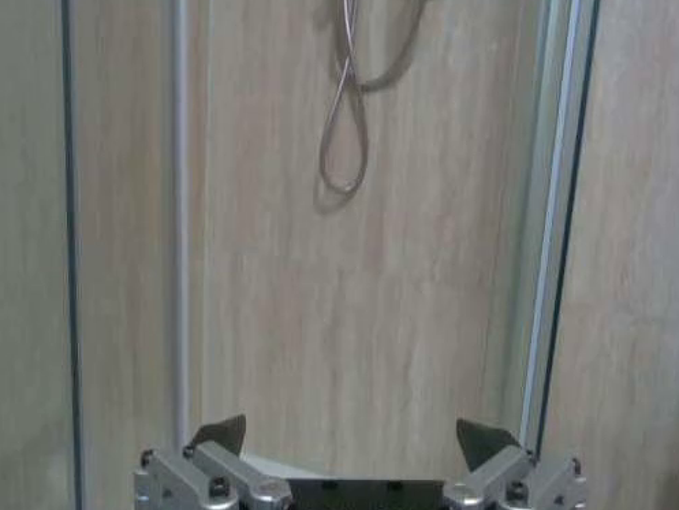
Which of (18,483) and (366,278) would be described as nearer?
(18,483)

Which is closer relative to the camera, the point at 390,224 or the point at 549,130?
the point at 549,130

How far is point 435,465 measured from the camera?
1.125 m

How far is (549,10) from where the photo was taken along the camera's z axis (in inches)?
27.38

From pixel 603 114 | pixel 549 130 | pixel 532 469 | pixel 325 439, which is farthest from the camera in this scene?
pixel 325 439

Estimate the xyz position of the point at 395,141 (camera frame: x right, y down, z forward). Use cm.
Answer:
(13.7, -20.7, 110.4)

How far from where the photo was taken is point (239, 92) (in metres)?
1.183

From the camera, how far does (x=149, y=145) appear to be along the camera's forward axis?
100.0 cm

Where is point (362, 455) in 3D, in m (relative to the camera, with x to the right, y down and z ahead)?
(0.062, 0.397, 1.165)

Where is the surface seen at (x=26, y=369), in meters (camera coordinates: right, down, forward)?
(-0.522, 0.144, 0.728)

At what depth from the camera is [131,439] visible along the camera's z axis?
101.1 cm

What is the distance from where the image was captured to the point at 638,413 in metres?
1.016

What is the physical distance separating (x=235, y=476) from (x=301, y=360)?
1051mm

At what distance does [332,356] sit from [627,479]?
72.4 cm

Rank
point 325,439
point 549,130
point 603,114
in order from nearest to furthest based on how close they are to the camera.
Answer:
point 549,130
point 603,114
point 325,439

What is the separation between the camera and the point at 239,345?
1222 mm

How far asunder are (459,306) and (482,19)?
501 millimetres

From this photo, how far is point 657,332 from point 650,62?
44.0cm

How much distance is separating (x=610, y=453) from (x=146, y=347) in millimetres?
1099

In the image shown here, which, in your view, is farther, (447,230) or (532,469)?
(447,230)

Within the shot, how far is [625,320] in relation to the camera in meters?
1.013

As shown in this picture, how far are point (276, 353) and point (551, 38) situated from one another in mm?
835

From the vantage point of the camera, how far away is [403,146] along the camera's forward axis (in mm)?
1101
